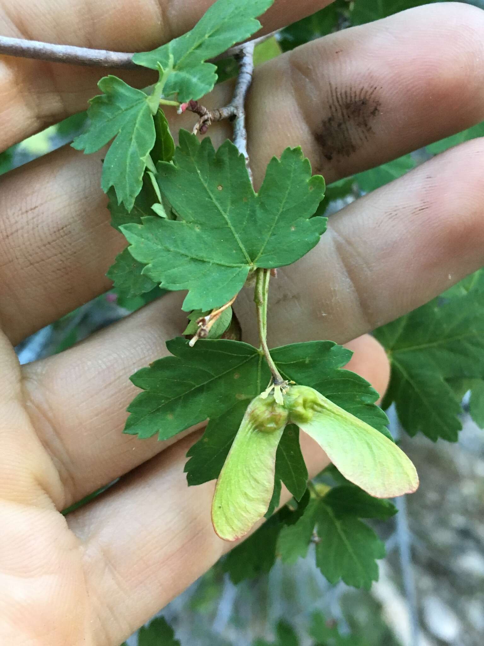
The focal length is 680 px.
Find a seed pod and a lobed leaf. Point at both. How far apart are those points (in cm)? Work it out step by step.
Seed pod: pixel (249, 469), depth ~ 9.2 cm
Lobed leaf: pixel (299, 371), depth ~ 10.6 cm
Difference in the image plane ~ 1.4 cm
Depth difference = 10.6 - 9.2 = 1.4 cm
Total distance = sqrt(difference in the image plane**2 + depth difference**2) = sqrt(1.4**2 + 1.4**2) = 2.0 cm
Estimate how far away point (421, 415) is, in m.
0.150
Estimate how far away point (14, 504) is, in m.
0.121
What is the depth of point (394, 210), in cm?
13.0
